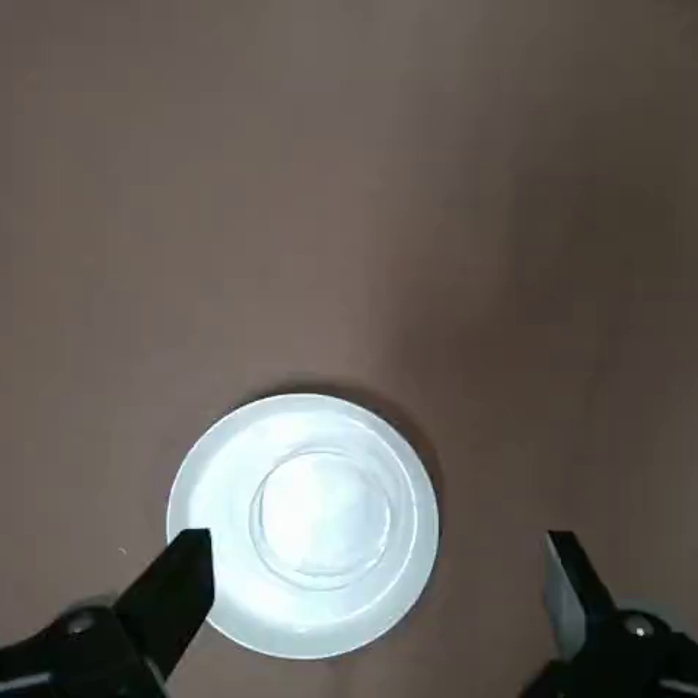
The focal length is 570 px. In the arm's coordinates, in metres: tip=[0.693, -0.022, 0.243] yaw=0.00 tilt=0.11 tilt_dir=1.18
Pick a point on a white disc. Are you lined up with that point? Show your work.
White disc: at (314, 497)
Spot straight below the gripper: (391, 423)
Gap right in the image: about -0.055 m
Gap up in the image: about -0.053 m
Image right, in the arm's axes = (cos(yaw), sin(yaw)) = (cos(0.00), sin(0.00)) = (1.000, 0.000)
Image up, in the arm's axes = (-sin(yaw), cos(yaw)) = (0.000, 1.000)
Move = gap right * image right + gap up * image up = -0.055 * (1.000, 0.000) + (-0.053) * (0.000, 1.000) = (-0.055, -0.053) m
Goal = tip + move = (0.693, -0.022) + (-0.055, -0.053) = (0.638, -0.075) m
Distance to move = sqrt((-0.055)^2 + (-0.053)^2) = 0.076 m
Lined up (within 0.02 m)? 0.076 >= 0.02, so no
